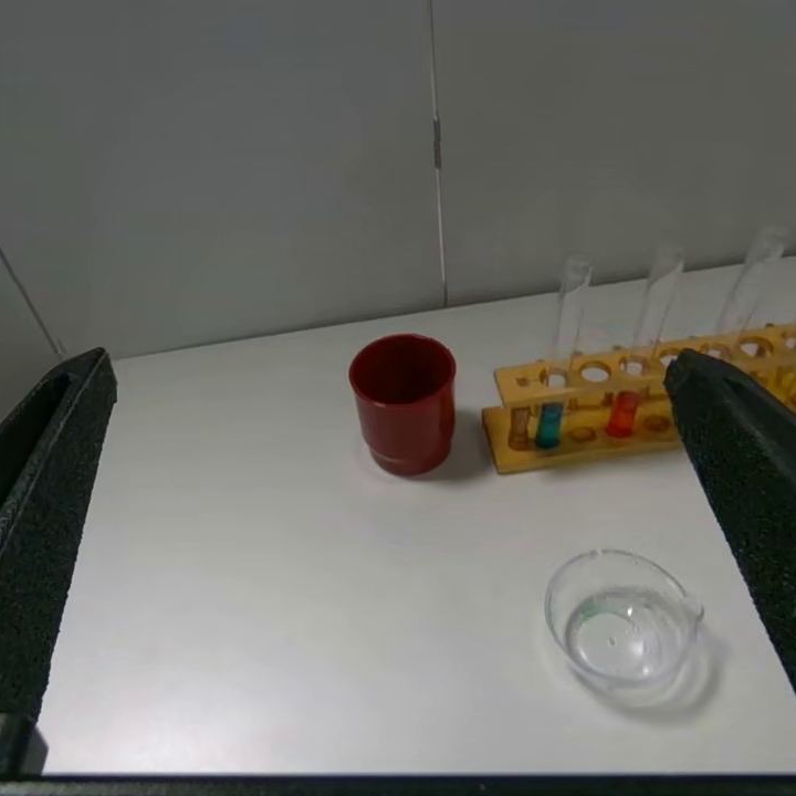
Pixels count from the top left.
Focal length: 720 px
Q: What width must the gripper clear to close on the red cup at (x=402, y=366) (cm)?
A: Looks like 7.2 centimetres.
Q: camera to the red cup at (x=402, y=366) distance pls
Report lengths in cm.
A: The red cup at (x=402, y=366) sits about 58.6 centimetres away.
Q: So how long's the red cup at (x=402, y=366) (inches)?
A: It's 4.4 inches long.
